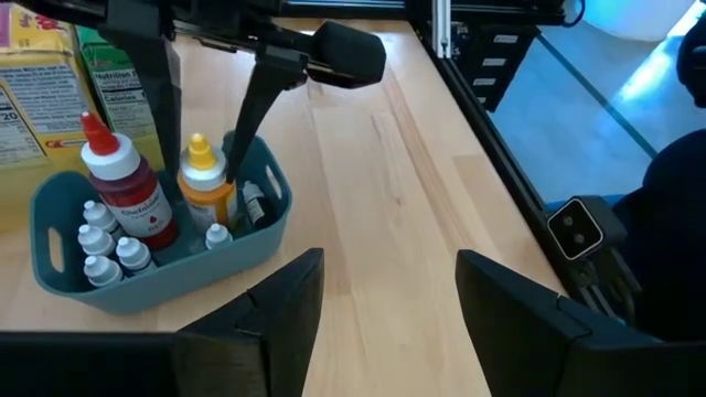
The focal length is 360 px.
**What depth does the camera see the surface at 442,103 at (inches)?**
About 17.9 inches.

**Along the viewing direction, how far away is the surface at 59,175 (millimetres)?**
About 240 millimetres.

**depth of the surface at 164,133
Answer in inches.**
About 7.7 inches.

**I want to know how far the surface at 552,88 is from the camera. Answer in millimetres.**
About 2135 millimetres.

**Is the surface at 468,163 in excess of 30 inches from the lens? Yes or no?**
No.

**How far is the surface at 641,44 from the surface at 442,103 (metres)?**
About 3.263 metres.

